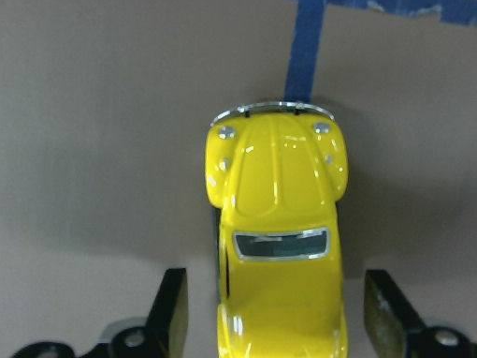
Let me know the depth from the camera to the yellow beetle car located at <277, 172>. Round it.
5 in

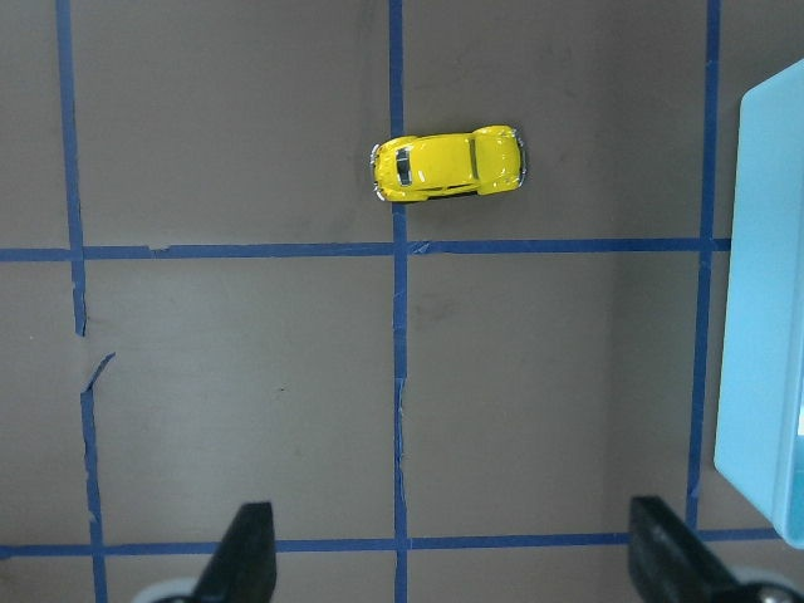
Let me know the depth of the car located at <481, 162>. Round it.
16 in

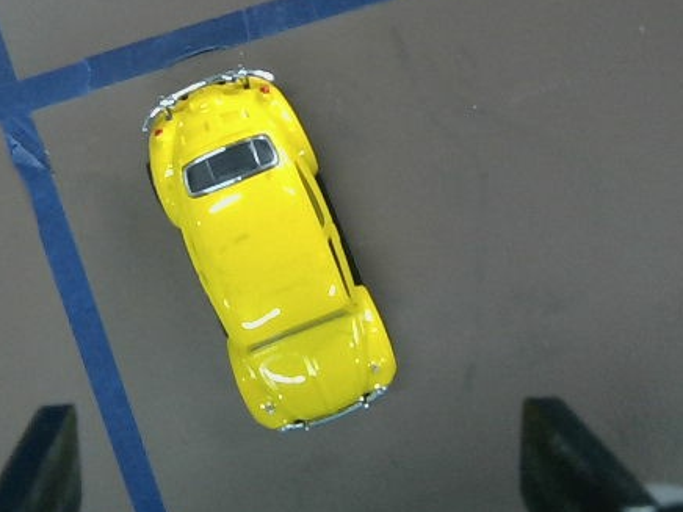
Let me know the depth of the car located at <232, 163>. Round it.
8 in

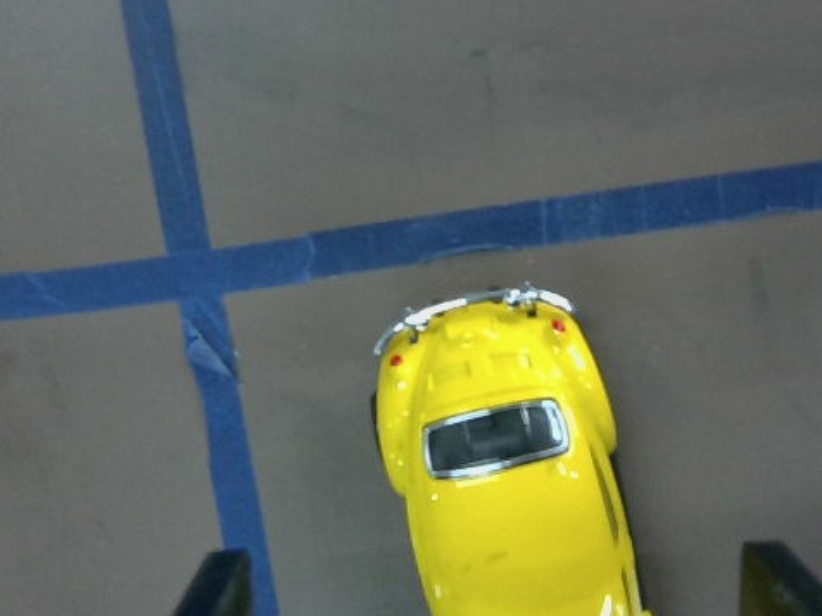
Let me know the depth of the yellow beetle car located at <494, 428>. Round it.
6 in

